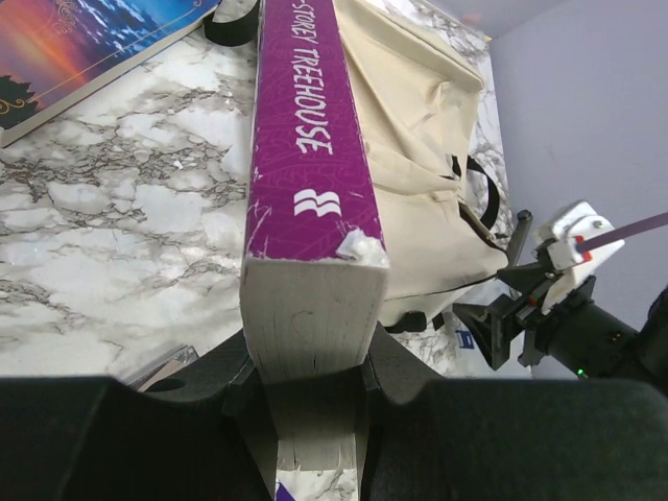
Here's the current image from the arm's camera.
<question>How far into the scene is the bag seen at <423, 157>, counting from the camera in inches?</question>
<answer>I'd estimate 20.3 inches.</answer>
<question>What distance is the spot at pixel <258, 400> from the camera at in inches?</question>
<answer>Its depth is about 3.4 inches.</answer>
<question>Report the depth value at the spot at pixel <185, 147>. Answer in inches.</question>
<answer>14.3 inches.</answer>
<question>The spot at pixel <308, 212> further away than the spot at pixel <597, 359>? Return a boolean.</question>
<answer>False</answer>
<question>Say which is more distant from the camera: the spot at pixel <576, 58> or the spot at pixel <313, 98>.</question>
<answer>The more distant is the spot at pixel <576, 58>.</answer>
